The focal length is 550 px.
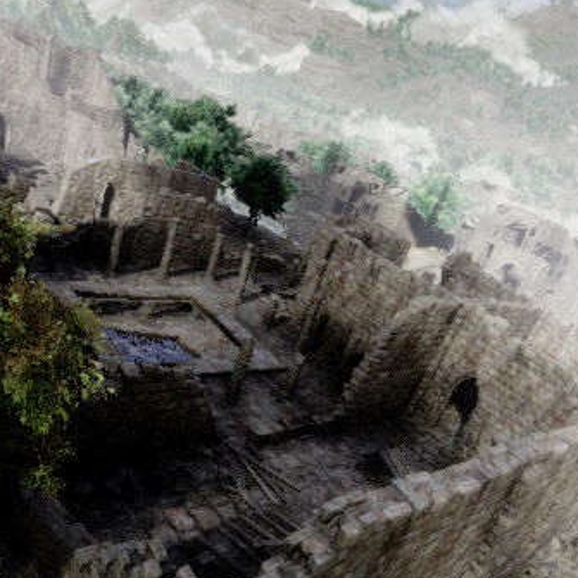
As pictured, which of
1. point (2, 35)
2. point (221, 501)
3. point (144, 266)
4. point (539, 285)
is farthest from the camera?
point (539, 285)

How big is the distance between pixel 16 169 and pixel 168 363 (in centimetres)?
4356

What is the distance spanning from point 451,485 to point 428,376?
16.9m

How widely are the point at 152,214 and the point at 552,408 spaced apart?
26980mm

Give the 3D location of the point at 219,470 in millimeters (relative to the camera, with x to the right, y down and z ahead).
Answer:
(-2496, 6675, 19669)

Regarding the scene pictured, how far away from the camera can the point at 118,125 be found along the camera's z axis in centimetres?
6665

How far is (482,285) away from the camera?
121ft

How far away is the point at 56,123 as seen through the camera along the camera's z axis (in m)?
63.3

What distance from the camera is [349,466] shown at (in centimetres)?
2303

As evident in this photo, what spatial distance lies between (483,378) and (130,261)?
78.6ft

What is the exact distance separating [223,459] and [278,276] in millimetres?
26291

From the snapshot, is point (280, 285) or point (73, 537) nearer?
point (73, 537)

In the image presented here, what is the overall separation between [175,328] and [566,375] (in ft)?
66.3

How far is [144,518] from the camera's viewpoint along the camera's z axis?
666 inches

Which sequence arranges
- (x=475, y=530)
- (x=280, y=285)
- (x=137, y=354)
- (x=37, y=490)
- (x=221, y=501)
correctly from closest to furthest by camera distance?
1. (x=475, y=530)
2. (x=37, y=490)
3. (x=221, y=501)
4. (x=137, y=354)
5. (x=280, y=285)

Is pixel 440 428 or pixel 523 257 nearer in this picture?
pixel 440 428

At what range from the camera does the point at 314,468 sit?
22.1 meters

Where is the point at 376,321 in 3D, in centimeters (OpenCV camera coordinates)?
(509, 199, 3127)

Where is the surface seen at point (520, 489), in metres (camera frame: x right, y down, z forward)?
(6.16, 5.33, 13.69)

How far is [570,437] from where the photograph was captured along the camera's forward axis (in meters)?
15.9

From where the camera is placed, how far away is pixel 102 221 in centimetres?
3593

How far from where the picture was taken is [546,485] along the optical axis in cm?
1567
